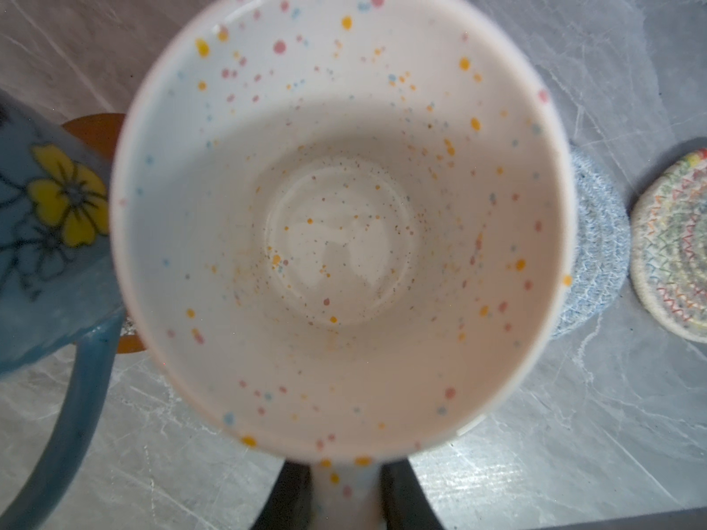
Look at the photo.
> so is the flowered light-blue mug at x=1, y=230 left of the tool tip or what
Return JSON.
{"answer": true}
